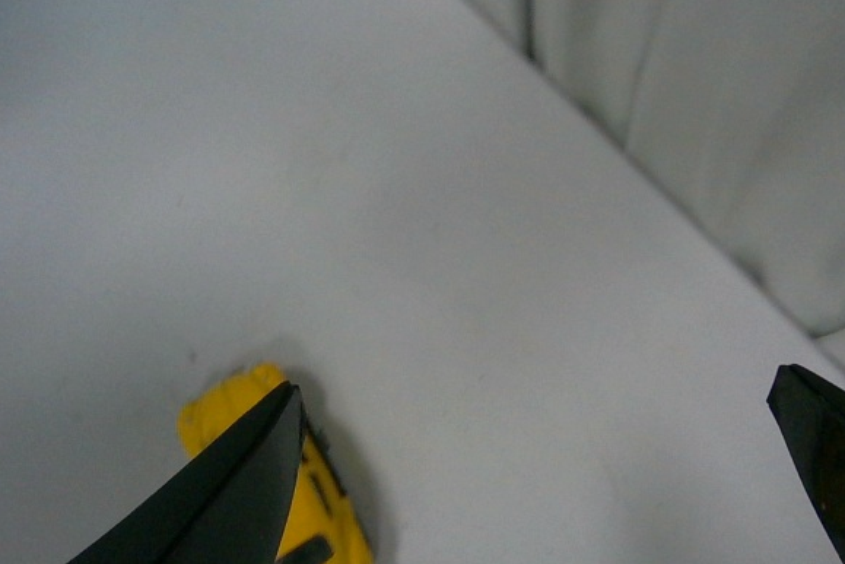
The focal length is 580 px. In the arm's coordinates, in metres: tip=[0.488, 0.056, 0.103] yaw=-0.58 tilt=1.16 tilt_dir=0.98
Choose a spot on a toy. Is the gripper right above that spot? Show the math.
Toy: at (324, 554)
Where the gripper would land: (460, 561)
Gap right in the image ≈ -0.053 m
Gap up in the image ≈ -0.005 m
Image right, in the arm's axes = (cos(yaw), sin(yaw)) = (cos(-0.58), sin(-0.58)) = (0.836, -0.548)
Image up, in the arm's axes = (-sin(yaw), cos(yaw)) = (0.548, 0.836)
Move = gap right × image right + gap up × image up = -0.053 × (0.836, -0.548) + (-0.005) × (0.548, 0.836) = (-0.047, 0.025) m
Target = tip + move = (0.488, 0.056) + (-0.047, 0.025) = (0.441, 0.081) m
Length of the move = √((-0.047)² + 0.025²) = 0.053 m
Lined up (within 0.02 m)? 0.053 ≥ 0.02, so no
